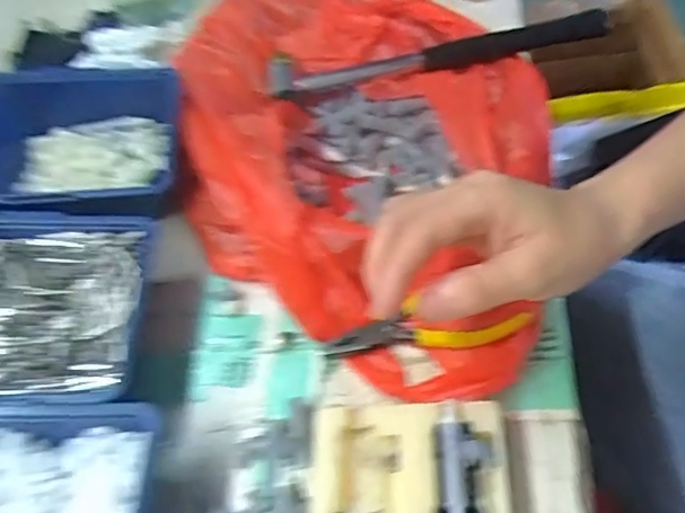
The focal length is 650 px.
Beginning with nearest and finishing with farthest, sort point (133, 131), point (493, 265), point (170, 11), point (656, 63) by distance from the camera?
point (493, 265) < point (133, 131) < point (170, 11) < point (656, 63)

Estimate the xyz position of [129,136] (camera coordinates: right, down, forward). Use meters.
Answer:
(-0.142, -0.081, 0.457)

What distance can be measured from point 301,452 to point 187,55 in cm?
29.2

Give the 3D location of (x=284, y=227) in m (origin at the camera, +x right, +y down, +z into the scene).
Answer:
(-0.030, -0.016, 0.360)

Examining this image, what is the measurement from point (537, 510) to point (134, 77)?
14.20 inches

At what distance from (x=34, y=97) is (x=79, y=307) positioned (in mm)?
169

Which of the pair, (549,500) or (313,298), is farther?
(313,298)

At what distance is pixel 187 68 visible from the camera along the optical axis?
458mm

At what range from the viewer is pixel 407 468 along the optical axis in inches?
11.96

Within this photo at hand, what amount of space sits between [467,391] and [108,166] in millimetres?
279

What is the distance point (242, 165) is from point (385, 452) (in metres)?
0.178

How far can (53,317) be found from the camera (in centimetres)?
35.6

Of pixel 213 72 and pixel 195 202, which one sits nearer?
pixel 195 202

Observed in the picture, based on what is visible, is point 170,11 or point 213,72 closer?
point 213,72

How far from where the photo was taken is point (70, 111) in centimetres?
45.5

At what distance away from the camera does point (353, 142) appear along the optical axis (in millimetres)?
430

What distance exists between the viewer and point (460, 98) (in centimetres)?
41.2

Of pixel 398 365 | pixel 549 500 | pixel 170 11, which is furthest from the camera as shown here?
pixel 170 11

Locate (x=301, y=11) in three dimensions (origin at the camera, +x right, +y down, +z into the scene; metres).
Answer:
(-0.028, -0.175, 0.467)

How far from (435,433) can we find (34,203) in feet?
0.831

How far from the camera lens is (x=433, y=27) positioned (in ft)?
1.501

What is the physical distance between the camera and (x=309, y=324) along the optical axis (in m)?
0.360

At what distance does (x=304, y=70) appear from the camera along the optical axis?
1.519 feet
